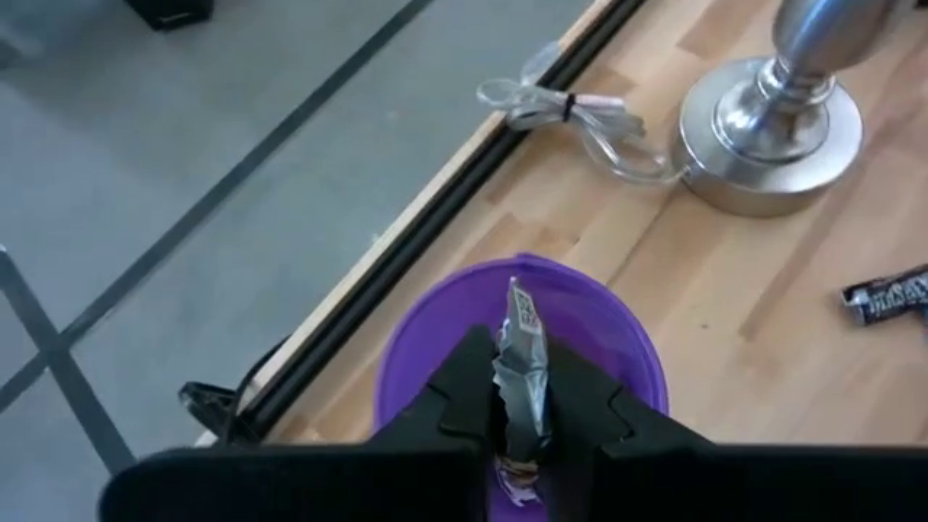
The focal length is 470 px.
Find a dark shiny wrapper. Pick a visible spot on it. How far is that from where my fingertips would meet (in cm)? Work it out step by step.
Where the fingertips would meet: pixel (511, 347), depth ~ 11.0 cm
Dark shiny wrapper: pixel (880, 297), depth ~ 31.1 cm
Ahead = object depth - fingertip depth = 31.1 - 11.0 = 20.1 cm
Right of the fingertips ~ 26.7 cm
Down from the fingertips ~ 0.3 cm
Distance = sqrt(ahead**2 + right**2 + down**2) = sqrt(20.1**2 + 26.7**2 + 0.3**2) = 33.4 cm
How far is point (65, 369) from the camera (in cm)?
142.7
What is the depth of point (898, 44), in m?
0.391
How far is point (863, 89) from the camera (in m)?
0.382
